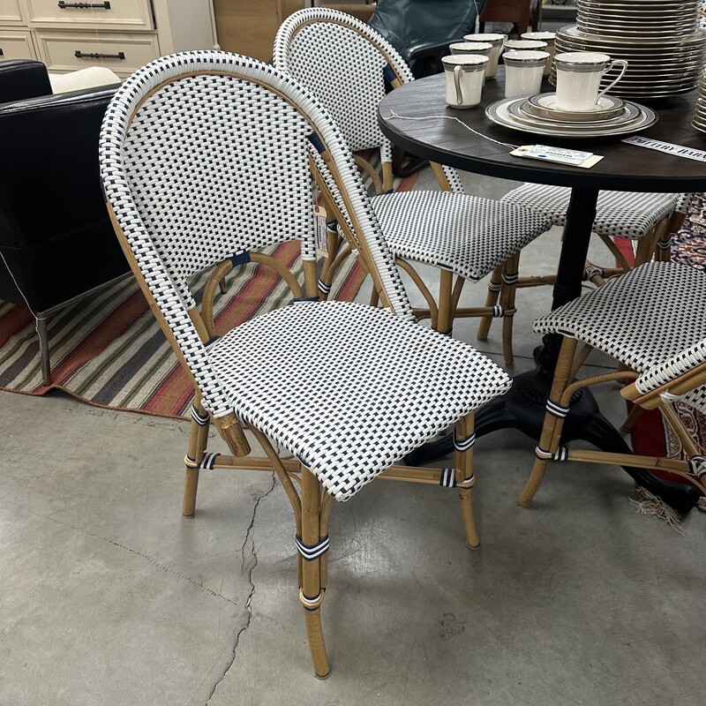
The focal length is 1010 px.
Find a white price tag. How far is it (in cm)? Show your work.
Location: (558, 155)
Edges: (513, 150), (600, 160)
Size in pixels = √((600 - 513)² + (160 - 150)²) = 88 px
Actual size ≈ 12.9 cm
Depth = focal length × actual size / size in pixels = 1010 × 12.9 / 88 = 148.1 cm
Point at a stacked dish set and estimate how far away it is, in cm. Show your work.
Location: (570, 120)
Edges: (485, 113), (657, 118)
Size in pixels = √((657 - 485)² + (118 - 113)²) = 172 px
Actual size ≈ 26.9 cm
Depth = focal length × actual size / size in pixels = 1010 × 26.9 / 172 = 158.0 cm
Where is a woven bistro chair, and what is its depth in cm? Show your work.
Location: (303, 351)
Edges: (157, 60), (470, 545)
Size in pixels = √((470 - 157)² + (545 - 60)²) = 577 px
Actual size ≈ 86.9 cm
Depth = focal length × actual size / size in pixels = 1010 × 86.9 / 577 = 152.1 cm
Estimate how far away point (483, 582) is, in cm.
167.8
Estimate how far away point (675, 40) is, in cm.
163.2
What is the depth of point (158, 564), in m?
1.726
